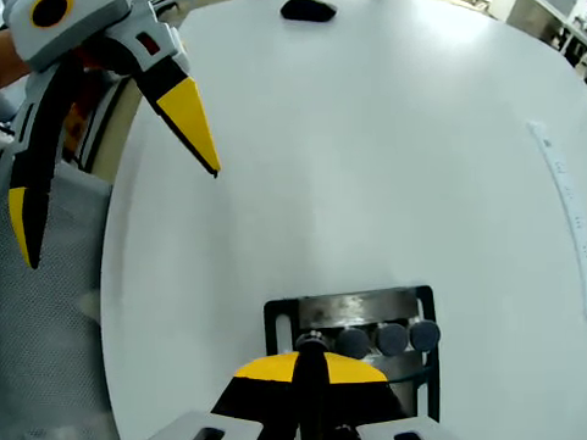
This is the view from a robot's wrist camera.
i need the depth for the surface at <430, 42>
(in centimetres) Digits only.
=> 31.9
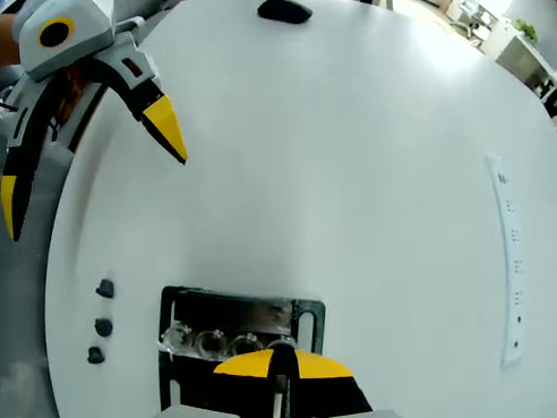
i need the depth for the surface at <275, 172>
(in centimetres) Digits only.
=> 22.4
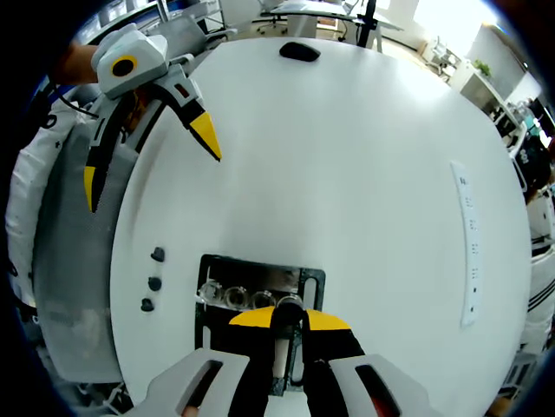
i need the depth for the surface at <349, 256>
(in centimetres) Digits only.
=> 19.6
